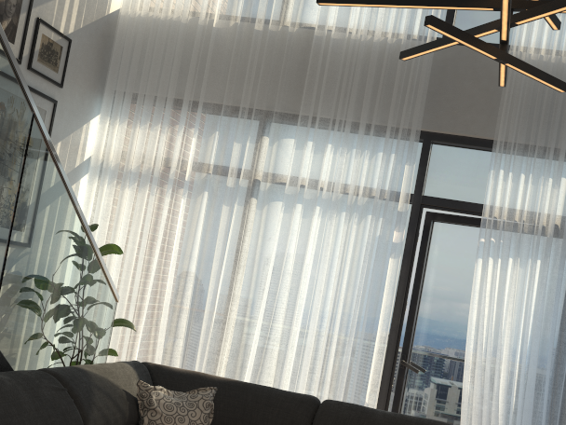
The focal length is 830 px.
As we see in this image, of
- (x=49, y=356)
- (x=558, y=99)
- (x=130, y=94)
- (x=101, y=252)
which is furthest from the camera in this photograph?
(x=130, y=94)

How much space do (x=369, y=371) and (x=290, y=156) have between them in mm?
1587

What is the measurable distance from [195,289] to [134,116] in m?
1.32

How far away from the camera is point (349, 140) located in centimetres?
562

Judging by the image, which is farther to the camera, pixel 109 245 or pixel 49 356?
pixel 109 245

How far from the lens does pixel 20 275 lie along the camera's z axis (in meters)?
3.41

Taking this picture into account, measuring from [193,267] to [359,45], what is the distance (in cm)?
194

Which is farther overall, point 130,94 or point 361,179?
point 130,94

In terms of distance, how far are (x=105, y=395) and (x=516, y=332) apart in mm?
2727

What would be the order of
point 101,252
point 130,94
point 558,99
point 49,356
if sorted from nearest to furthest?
1. point 49,356
2. point 558,99
3. point 101,252
4. point 130,94

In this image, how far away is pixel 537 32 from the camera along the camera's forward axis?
537cm

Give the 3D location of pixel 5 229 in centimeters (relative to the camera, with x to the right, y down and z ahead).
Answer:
(-108, 7, 327)

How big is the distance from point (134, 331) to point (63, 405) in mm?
2771

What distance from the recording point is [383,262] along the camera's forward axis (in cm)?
543

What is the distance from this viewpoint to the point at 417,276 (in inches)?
228

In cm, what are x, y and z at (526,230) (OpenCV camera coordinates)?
(155, 11, 518)

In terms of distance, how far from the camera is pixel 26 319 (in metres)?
3.49

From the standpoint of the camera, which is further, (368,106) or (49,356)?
(368,106)

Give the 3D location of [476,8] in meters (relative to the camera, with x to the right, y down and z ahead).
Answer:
(0.56, -0.59, 2.41)

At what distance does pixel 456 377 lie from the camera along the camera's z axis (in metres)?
5.60

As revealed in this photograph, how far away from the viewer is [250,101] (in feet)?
19.5

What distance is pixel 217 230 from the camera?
583 cm

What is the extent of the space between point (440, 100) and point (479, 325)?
5.18 feet
